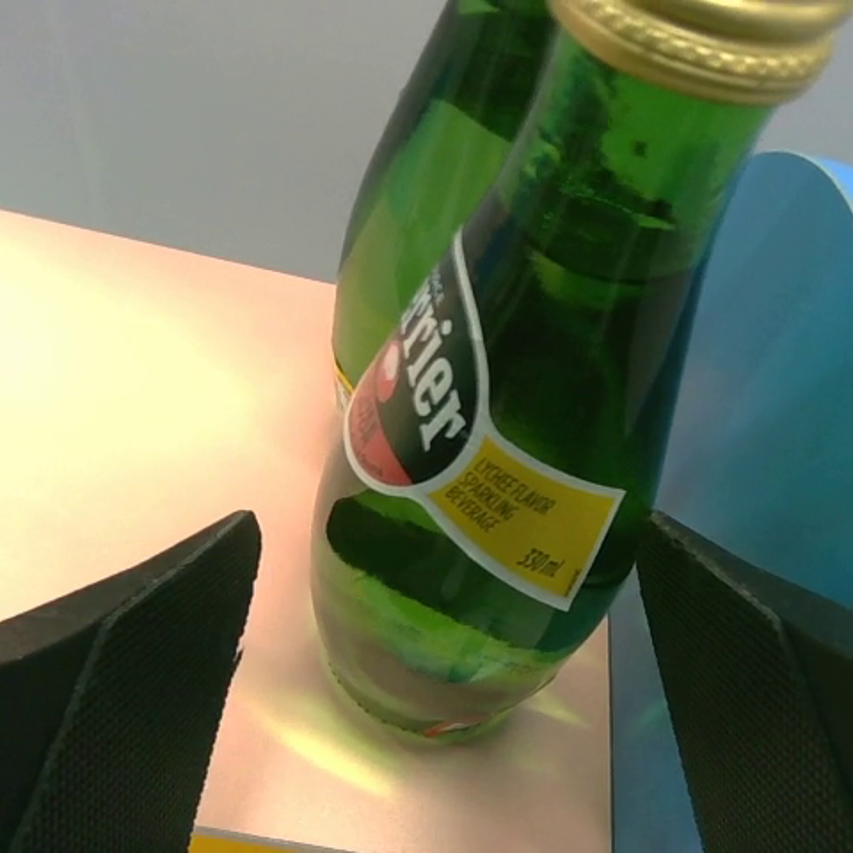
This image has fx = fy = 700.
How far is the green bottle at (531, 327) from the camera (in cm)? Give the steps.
Real size: about 4.0 cm
Opposite edges: (422, 284), (675, 384)
Apparent size = sqrt((675 - 422)^2 + (384 - 284)^2) = 272 px
Distance = focal length * real size / apparent size = 700 * 4.0 / 272 = 10.3 cm
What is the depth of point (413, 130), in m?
0.159
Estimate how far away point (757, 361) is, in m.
0.161
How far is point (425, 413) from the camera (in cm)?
10.1
